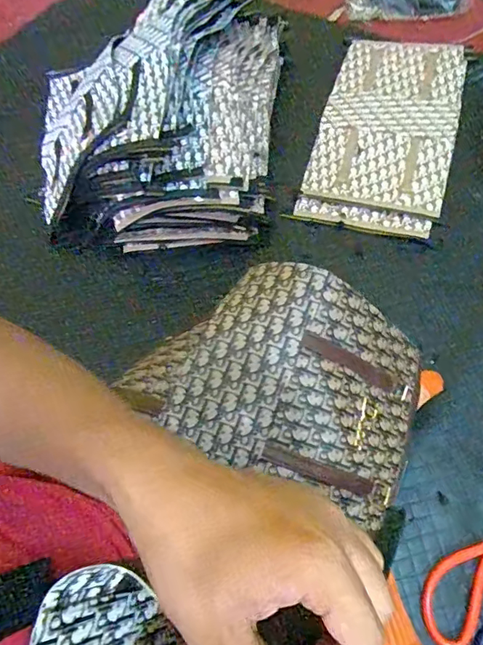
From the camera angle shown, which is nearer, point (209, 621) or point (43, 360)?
point (209, 621)

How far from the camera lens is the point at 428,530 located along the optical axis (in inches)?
20.78

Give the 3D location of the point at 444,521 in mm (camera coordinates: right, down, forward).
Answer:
(228, 223, 530)

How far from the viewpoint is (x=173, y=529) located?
0.724 ft

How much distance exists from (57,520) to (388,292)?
55.7cm

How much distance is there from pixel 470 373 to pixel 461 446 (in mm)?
103

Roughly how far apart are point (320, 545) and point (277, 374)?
22.9 cm

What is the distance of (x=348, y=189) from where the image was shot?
0.806m

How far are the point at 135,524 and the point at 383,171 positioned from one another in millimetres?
747

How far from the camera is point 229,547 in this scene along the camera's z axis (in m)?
0.208

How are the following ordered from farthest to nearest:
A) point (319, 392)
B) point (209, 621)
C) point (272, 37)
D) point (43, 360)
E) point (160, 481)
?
1. point (272, 37)
2. point (319, 392)
3. point (43, 360)
4. point (160, 481)
5. point (209, 621)

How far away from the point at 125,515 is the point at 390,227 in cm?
65.2

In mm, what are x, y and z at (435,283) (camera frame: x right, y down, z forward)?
(287, -58, 708)

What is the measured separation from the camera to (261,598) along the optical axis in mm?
201

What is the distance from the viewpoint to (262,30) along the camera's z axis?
910 mm

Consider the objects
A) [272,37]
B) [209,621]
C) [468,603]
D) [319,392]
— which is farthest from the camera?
[272,37]

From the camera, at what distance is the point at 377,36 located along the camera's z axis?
1.027m

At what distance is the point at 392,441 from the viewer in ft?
1.566

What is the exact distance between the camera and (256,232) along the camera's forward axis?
78.8cm

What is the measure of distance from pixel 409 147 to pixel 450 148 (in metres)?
0.072

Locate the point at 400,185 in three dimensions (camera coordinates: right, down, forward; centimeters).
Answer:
(26.4, -22.6, 80.3)

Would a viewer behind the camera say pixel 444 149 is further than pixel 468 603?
Yes
